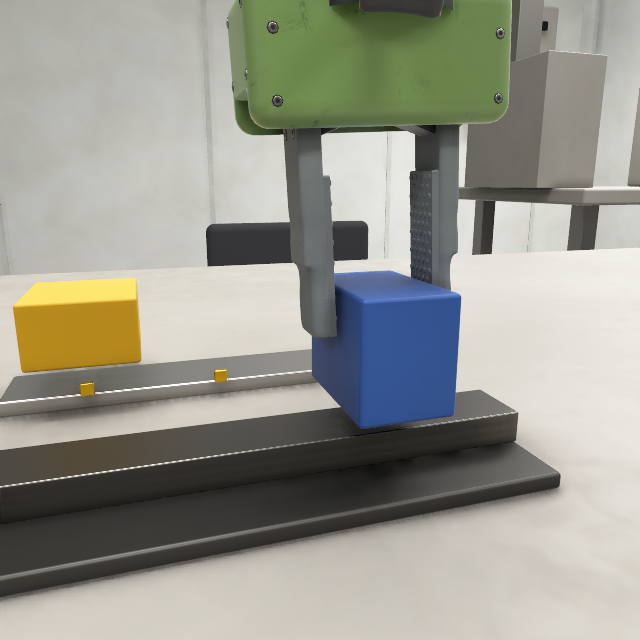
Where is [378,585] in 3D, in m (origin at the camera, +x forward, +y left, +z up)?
(0.192, -0.020, -0.091)

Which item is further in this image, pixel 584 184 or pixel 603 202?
pixel 584 184

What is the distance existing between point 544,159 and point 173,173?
2.117m

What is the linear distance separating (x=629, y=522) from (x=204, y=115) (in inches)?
128.60

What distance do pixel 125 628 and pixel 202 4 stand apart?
3.412 metres

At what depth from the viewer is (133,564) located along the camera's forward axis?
19.7cm

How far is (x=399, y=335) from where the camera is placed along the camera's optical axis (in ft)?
0.743

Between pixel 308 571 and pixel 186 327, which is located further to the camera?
pixel 186 327

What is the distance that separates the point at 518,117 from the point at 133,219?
2.167 meters

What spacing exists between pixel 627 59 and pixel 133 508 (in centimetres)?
430.4

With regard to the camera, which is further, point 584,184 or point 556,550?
point 584,184

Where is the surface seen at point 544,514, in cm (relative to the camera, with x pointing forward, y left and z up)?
(23.4, -9.4, -8.1)

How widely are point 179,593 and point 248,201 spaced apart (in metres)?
3.267

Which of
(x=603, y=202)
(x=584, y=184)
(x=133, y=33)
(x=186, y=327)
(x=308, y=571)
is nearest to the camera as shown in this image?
(x=308, y=571)

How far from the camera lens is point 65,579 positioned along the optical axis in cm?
19.1

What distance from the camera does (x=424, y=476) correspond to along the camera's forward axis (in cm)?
24.8

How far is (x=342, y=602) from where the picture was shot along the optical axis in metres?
0.184

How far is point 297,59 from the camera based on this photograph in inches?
8.01

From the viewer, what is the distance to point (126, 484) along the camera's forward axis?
8.82 inches

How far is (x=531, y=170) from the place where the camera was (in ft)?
5.833

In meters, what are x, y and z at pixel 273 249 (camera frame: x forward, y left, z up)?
(1.382, 0.115, 0.174)

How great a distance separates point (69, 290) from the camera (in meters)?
0.346

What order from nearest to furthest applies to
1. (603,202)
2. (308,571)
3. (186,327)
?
(308,571) < (186,327) < (603,202)
